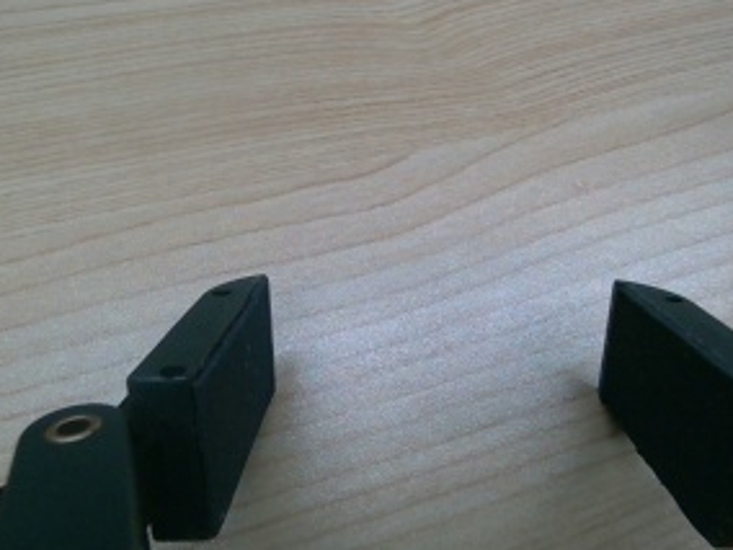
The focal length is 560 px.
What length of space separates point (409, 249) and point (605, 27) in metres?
0.098

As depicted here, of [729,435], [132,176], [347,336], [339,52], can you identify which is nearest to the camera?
[729,435]

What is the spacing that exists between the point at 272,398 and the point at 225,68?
0.096 meters

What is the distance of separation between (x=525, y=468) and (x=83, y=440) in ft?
0.244

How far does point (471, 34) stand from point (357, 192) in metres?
0.065

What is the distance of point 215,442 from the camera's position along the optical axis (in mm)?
70

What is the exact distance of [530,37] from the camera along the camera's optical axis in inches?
6.34

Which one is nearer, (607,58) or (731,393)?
(731,393)

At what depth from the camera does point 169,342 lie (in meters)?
0.074

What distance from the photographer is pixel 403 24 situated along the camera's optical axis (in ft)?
0.541

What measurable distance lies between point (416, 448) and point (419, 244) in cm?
4.5

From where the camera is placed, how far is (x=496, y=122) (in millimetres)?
145

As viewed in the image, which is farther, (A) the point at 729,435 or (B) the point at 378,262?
(B) the point at 378,262

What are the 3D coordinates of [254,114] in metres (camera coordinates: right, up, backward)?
(-0.029, 0.042, -0.147)

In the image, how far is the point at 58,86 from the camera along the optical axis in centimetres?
15.4

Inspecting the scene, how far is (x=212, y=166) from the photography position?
13.9 cm

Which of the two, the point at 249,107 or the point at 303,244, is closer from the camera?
the point at 303,244

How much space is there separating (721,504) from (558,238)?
2.81 inches

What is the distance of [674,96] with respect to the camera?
149 millimetres

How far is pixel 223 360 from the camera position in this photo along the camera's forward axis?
7.3 centimetres

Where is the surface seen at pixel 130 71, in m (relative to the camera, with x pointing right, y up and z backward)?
(-0.065, 0.056, -0.157)

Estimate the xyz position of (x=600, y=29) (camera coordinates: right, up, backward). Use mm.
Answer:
(68, 72, -162)

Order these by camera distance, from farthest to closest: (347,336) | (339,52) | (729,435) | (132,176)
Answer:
(339,52), (132,176), (347,336), (729,435)
